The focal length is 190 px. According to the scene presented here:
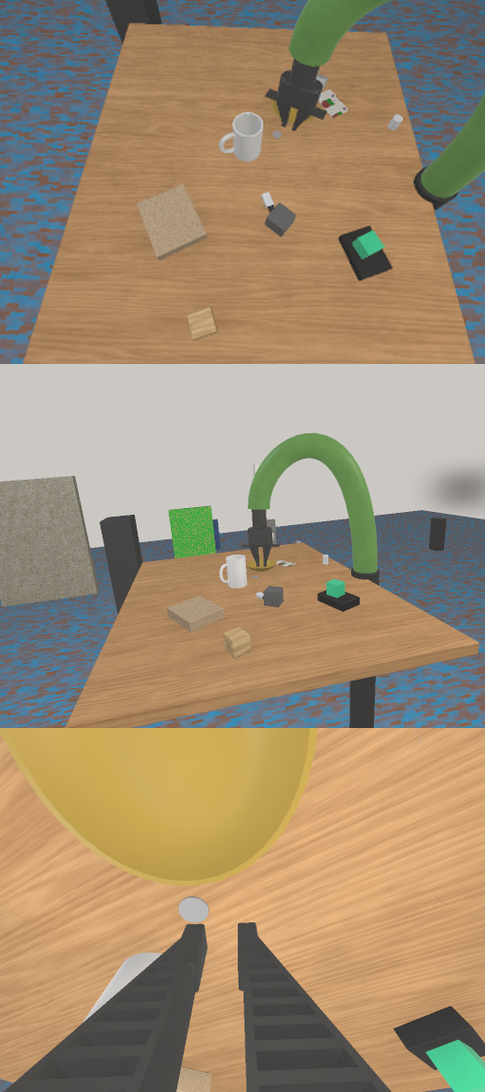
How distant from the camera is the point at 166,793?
97mm

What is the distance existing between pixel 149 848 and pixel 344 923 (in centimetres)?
14.7

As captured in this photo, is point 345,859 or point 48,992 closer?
point 345,859

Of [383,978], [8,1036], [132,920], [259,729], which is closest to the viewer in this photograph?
[259,729]

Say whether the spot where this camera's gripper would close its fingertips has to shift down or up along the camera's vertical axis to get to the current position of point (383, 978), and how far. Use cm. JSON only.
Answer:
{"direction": "down", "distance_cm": 5.3}

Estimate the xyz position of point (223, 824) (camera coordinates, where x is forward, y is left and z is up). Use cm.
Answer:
(10.4, 1.1, 4.7)

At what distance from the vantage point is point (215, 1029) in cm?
23.1

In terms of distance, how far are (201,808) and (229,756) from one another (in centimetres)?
2.7

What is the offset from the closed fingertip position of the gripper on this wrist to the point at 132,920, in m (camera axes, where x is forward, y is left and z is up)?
(0.042, 0.073, 0.006)

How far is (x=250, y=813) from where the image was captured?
98mm

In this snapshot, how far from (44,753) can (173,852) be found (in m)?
0.061

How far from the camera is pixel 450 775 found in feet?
0.325

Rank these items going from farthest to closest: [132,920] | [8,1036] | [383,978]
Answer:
[8,1036] → [383,978] → [132,920]

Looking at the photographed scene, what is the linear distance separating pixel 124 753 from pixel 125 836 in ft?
0.123

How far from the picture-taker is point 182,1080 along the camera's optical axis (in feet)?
0.896

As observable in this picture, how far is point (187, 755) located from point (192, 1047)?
311 mm

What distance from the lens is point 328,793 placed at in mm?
102

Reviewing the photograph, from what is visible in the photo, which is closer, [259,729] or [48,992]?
[259,729]

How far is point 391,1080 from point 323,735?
0.508 m

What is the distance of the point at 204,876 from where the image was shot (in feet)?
0.335

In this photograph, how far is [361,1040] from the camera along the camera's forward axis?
0.827ft

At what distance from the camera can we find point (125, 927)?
5.78 inches

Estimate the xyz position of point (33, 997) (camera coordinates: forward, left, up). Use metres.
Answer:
(0.191, 0.213, -0.089)

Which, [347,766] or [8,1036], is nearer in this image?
[347,766]

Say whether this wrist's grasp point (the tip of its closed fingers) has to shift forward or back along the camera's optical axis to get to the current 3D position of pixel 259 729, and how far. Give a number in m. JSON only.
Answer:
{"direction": "back", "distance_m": 0.018}

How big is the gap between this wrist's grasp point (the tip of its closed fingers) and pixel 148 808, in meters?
0.079

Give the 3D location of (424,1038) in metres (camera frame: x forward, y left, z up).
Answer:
(0.213, -0.206, -0.146)
